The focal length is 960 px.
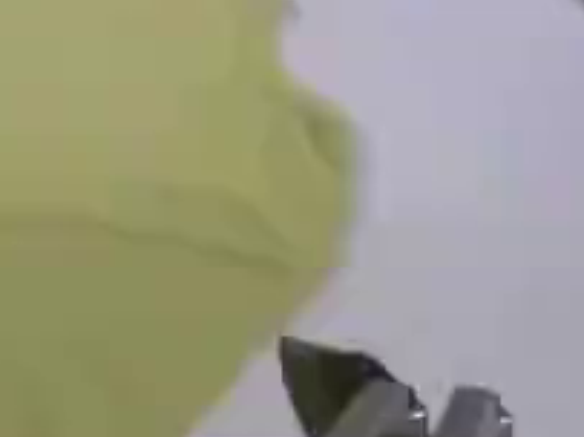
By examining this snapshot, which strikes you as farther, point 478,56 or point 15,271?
point 478,56

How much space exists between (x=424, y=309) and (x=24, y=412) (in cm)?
14.1

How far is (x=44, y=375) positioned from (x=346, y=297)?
0.108 metres

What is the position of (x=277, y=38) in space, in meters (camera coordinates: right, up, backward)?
(-0.009, 0.090, -0.483)

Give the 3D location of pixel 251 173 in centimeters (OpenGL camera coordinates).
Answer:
(-1.7, 1.7, -37.2)

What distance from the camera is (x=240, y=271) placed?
320mm

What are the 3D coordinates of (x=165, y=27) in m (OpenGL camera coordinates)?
(-0.062, 0.093, -0.462)

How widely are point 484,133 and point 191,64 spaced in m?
0.134

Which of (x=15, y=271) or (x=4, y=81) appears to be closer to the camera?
(x=15, y=271)

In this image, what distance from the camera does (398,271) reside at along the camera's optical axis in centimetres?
34.6

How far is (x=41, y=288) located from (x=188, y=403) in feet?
0.193

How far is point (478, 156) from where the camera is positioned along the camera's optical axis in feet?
1.421

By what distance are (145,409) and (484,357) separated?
0.374 ft

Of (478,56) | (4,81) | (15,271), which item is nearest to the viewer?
(15,271)

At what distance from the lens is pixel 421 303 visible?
0.333 metres

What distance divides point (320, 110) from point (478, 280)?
0.367 ft

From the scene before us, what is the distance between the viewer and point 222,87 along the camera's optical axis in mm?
423

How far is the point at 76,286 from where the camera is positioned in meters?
0.290

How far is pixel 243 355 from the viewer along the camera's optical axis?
11.35 inches

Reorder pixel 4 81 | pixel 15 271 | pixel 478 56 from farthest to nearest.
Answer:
pixel 478 56
pixel 4 81
pixel 15 271

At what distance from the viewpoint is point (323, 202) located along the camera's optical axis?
14.51 inches

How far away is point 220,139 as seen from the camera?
38.7 cm
